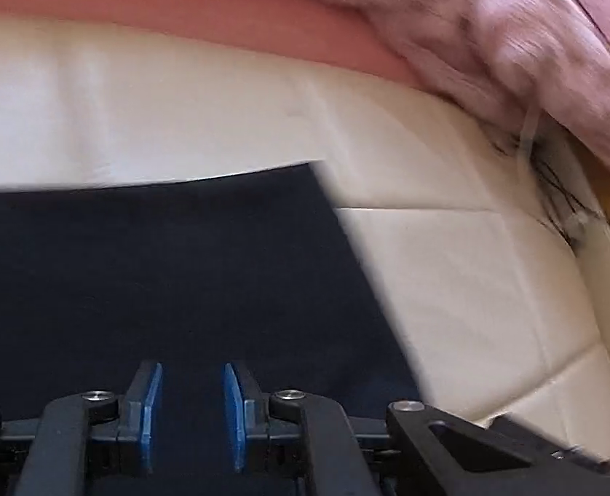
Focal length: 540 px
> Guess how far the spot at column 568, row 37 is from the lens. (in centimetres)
Around 50.9 centimetres
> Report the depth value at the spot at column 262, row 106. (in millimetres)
Around 383 millimetres
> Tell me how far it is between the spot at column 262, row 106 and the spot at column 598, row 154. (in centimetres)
Around 44.9 centimetres
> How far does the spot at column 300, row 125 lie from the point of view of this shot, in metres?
Around 0.400 metres
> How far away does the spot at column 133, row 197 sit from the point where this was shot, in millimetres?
Around 277 millimetres
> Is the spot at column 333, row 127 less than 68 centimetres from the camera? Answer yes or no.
Yes
